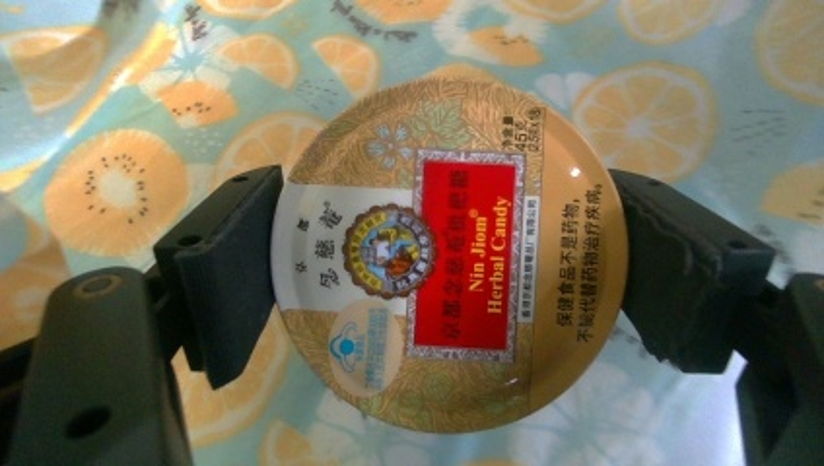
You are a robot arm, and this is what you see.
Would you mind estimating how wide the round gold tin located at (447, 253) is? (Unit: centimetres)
about 6.2 cm
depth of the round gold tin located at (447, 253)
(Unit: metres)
about 0.073 m
